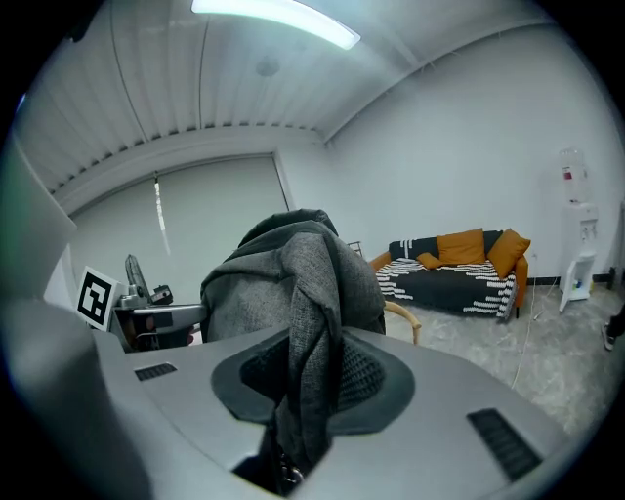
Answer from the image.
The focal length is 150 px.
camera to pixel x=270, y=172 distance pls
Use meters. Just the number.
2.65
camera to pixel x=185, y=264 distance pls
Use meters. Just the number.
1.86
camera to pixel x=387, y=196 distance pls
Use meters. Just the number.
2.46
camera to pixel x=392, y=225 distance pls
Use meters. Just the number.
2.55
